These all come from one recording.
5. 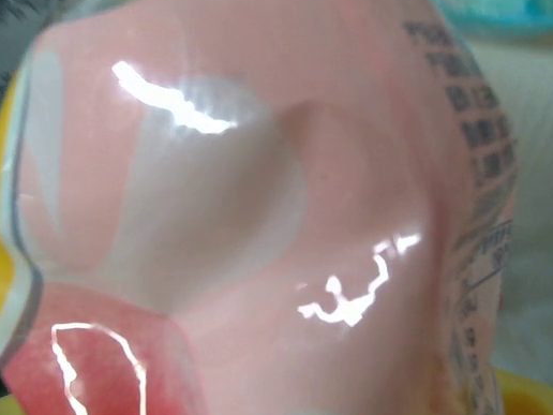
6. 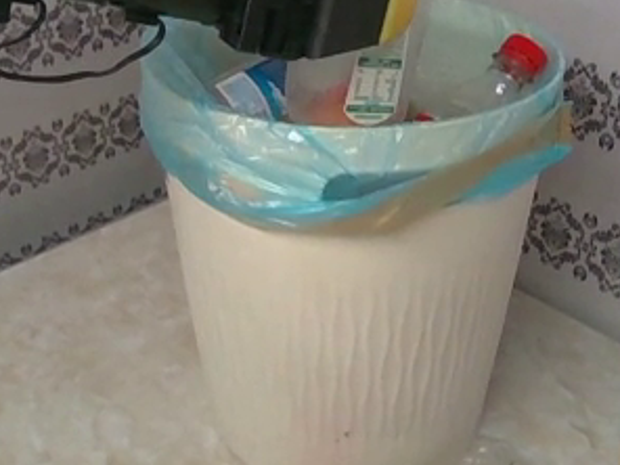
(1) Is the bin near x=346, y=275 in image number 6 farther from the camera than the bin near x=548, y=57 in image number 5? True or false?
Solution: true
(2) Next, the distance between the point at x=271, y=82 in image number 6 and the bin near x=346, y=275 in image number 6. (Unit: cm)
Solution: 15.7 centimetres
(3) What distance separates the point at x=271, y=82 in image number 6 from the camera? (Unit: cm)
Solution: 55.6 centimetres
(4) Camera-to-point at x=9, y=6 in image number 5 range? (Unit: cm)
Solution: 54.8 centimetres
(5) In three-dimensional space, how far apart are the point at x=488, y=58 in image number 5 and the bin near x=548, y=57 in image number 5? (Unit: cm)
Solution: 3.4 centimetres
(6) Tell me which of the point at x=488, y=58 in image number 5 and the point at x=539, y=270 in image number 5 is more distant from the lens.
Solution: the point at x=539, y=270 in image number 5
